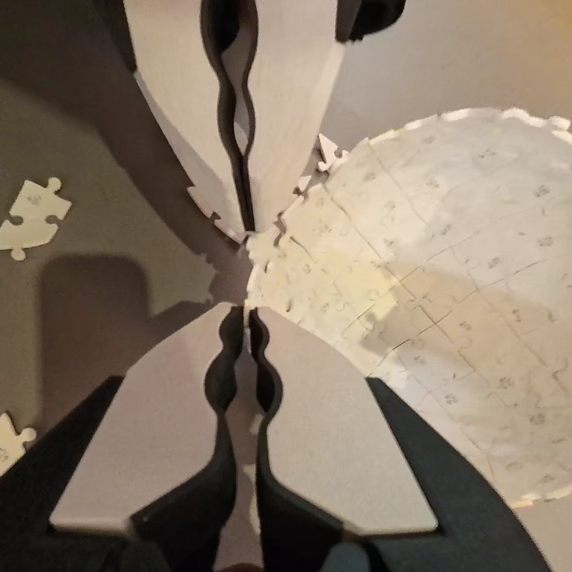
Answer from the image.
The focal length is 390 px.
Which is more close to camera, pixel x=432, y=544 or pixel x=113, y=13?
=> Pixel x=432, y=544 is closer to the camera.
Tell me the distance from the viewpoint to pixel x=380, y=391. Roughly is fine.
=> Looks like 9 cm.
Can you tell if pixel x=24, y=542 is closer to the camera than pixel x=183, y=29? True or false?
=> True
